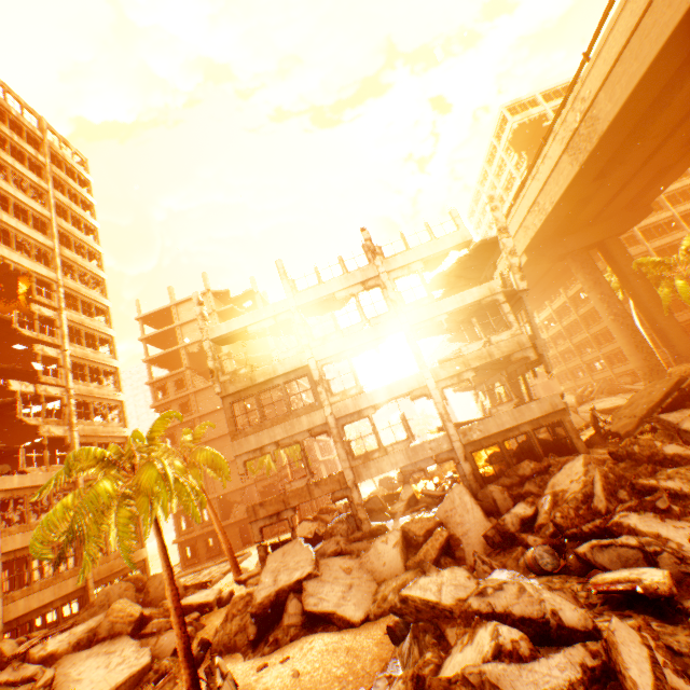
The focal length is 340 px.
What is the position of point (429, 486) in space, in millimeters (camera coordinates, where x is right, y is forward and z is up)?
(5562, 22672, -9317)

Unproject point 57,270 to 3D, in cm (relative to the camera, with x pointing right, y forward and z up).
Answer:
(-2230, 2678, 582)

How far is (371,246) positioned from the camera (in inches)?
731

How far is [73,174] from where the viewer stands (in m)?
34.7

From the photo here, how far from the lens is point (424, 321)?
1717cm

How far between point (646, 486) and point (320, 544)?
1174 centimetres

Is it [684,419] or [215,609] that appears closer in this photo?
[684,419]

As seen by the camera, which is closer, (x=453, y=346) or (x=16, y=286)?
(x=16, y=286)

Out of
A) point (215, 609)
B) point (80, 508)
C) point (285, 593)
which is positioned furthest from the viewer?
point (215, 609)

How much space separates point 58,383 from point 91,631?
15564 millimetres

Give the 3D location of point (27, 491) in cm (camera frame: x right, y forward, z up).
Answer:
(-1750, 1902, -805)

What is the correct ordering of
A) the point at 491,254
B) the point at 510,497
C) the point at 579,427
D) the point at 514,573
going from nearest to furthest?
the point at 514,573, the point at 510,497, the point at 491,254, the point at 579,427

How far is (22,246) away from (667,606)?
35.9 meters

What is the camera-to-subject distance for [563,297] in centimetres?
5128

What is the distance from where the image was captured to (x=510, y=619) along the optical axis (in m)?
5.18

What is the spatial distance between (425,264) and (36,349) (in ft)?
83.2

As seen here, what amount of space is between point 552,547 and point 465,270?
15647 millimetres

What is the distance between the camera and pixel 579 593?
6.54 metres

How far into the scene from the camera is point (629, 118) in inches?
717

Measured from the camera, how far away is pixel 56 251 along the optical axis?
27328 millimetres

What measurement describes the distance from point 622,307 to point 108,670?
38121mm

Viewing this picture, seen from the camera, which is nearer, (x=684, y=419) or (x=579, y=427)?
(x=684, y=419)

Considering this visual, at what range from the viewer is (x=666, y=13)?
45.7 ft
